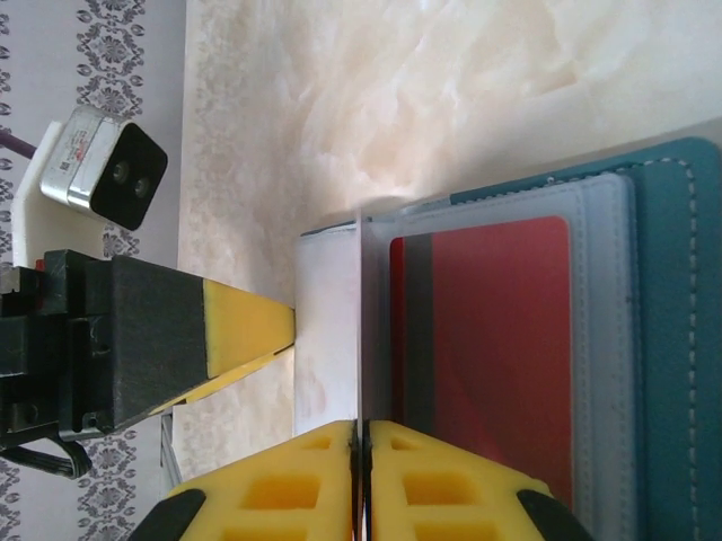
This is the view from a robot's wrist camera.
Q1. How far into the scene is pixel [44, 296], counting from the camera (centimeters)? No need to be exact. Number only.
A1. 16

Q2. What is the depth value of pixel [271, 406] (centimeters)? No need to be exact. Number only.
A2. 25

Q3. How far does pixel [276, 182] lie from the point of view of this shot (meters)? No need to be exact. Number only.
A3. 0.24

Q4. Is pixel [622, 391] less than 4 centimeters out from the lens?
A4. No.

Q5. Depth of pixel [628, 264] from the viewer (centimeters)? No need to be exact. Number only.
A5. 8

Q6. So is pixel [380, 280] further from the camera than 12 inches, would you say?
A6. No.

